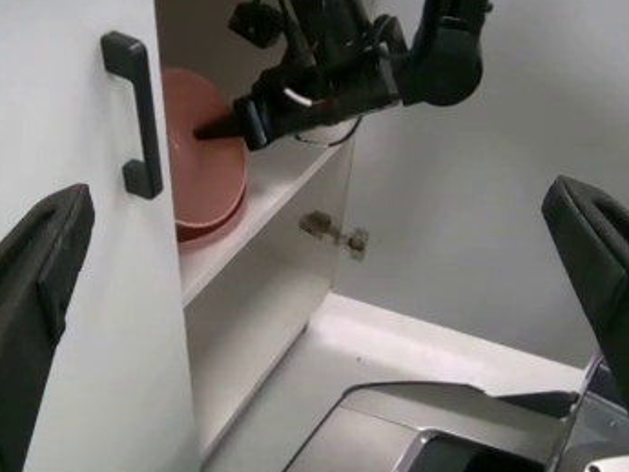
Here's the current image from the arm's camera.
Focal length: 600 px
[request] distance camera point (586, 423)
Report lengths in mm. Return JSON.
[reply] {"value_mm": 425}
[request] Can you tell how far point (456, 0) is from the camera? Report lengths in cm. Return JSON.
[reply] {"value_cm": 47.4}
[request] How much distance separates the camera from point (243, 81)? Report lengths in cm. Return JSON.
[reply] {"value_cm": 80.6}
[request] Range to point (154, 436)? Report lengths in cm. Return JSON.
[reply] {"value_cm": 52.7}
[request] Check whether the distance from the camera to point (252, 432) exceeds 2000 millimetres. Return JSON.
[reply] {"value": false}
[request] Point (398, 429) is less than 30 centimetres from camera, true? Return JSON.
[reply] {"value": false}
